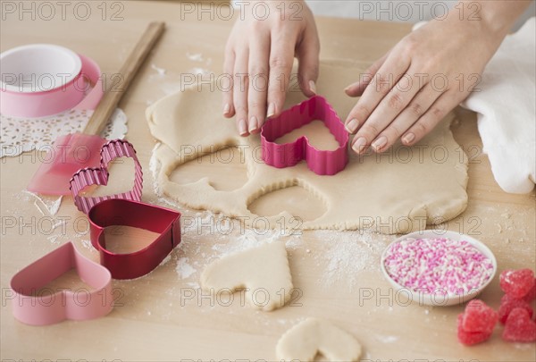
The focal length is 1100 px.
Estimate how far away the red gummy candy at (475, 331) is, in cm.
82.3
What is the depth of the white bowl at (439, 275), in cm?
84.9
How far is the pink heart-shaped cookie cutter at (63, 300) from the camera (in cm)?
84.5
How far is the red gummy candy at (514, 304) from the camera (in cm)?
83.9
